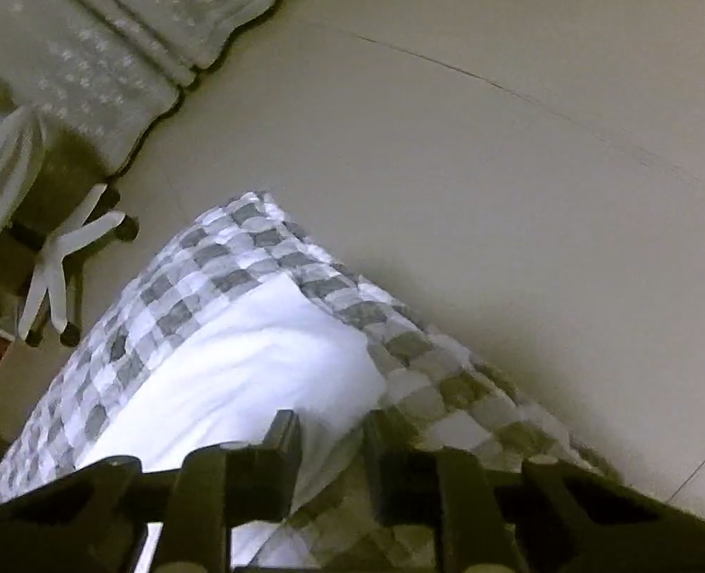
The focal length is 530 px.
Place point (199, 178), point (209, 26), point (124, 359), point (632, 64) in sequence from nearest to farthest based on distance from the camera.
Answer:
point (124, 359)
point (632, 64)
point (199, 178)
point (209, 26)

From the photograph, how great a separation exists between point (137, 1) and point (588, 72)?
1.27m

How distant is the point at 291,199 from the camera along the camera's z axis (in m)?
0.98

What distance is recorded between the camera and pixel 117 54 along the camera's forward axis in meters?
1.39

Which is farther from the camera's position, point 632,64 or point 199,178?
point 199,178

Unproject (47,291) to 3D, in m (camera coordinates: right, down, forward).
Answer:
(-0.882, 0.010, 1.348)

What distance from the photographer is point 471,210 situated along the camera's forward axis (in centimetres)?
72.4

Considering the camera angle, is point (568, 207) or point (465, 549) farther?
point (568, 207)

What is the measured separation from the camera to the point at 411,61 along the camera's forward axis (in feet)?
3.21

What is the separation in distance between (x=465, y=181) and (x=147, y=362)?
61.2 cm

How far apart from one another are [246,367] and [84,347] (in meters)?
0.19

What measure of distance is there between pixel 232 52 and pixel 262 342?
163.7 centimetres

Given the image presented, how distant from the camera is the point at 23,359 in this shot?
1410 mm

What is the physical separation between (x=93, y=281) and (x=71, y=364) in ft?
3.81

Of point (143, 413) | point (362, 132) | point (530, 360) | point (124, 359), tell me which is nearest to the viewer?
point (143, 413)

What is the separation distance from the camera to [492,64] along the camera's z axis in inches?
33.21

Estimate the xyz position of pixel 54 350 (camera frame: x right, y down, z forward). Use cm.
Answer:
(-82.1, 17.5, 128.5)

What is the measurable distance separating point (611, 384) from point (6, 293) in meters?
1.82

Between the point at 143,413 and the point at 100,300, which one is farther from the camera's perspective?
the point at 100,300

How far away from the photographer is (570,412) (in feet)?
1.70

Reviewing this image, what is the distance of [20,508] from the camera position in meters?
0.06

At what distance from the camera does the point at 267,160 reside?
3.603 ft

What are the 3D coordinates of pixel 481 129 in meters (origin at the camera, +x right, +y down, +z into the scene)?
(0.202, -0.244, 0.784)
